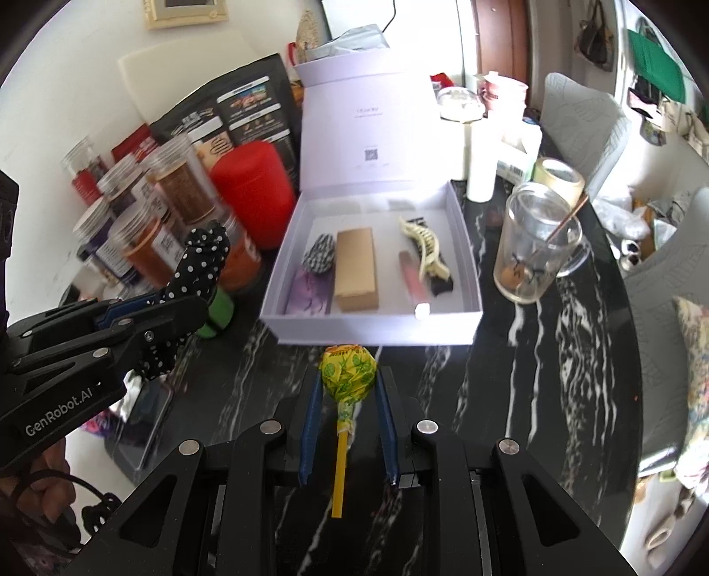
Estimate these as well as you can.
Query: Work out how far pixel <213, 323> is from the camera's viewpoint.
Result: 12.8 inches
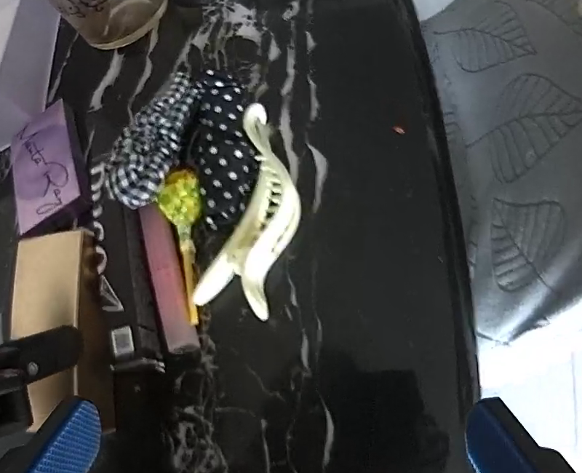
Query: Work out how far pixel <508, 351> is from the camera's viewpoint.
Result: 14.3 inches
